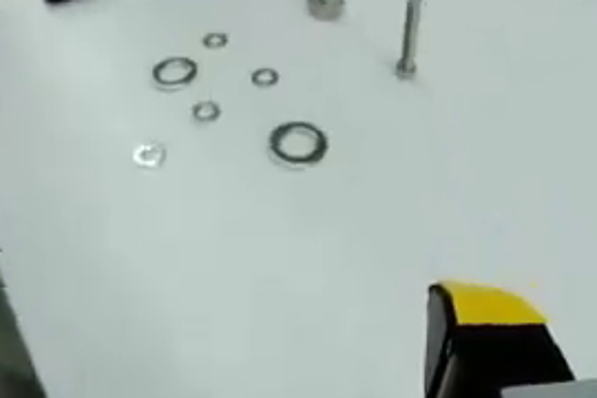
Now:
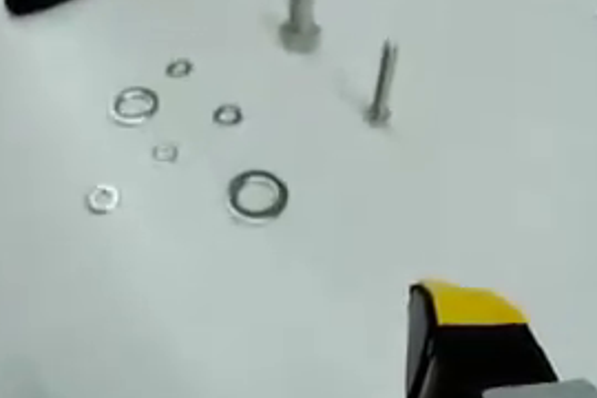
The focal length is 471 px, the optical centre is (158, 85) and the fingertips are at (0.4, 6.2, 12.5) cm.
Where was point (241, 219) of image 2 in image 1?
[284, 165]
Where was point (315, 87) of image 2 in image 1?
[344, 48]
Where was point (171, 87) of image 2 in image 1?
[208, 56]
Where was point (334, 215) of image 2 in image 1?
[370, 164]
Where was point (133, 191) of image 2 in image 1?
[177, 146]
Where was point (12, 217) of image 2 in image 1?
[58, 176]
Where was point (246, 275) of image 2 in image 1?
[292, 213]
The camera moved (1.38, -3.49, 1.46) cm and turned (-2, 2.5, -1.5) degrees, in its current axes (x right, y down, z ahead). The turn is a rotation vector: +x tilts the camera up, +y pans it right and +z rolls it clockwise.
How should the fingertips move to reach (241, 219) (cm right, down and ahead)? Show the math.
In image 1: (284, 165)
Lens distortion: small
With the camera's turn undone = (284, 165) rotated by (2, -2.5, 1.5) degrees = (260, 150)
Disparity in y = 150 - 219 = -69 px
Pixels from centre = 150 - 85 = 65 px
Depth = (focal length · move down - pixels from centre · move ahead) / disparity = (471 · (-3.49) - 65 · 1.46) / (-69) = (-1643.79 - 94.9) / (-69) = -1738.69 / (-69) = 25.2 cm
Right of the camera ≈ 4.6 cm
Down from the camera ≈ 7.5 cm
Offset = (right, down, depth) - fingertips = (4.6, 7.5, 25.2) - (0.4, 6.2, 12.5) = (4.2, 1.3, 12.7) cm
Is that point where the fingertips would close? no
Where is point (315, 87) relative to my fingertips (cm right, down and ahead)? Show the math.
In image 1: (344, 48)
Lens distortion: small
With the camera's turn undone = (344, 48) rotated by (2, -2.5, 1.5) degrees = (322, 37)
Disparity in y = 37 - 87 = -50 px
Pixels from centre = 37 - 85 = -48 px
Depth = (focal length · move down - pixels from centre · move ahead) / disparity = (471 · (-3.49) - (-48) · 1.46) / (-50) = (-1643.79 - (-70.08)) / (-50) = -1573.71 / (-50) = 31.5 cm
Right of the camera ≈ 10.9 cm
Down from the camera ≈ 0.2 cm
Offset = (right, down, depth) - fingertips = (10.9, 0.2, 31.5) - (0.4, 6.2, 12.5) = (10.5, -6.0, 19.0) cm
Is that point where the fingertips would close? no
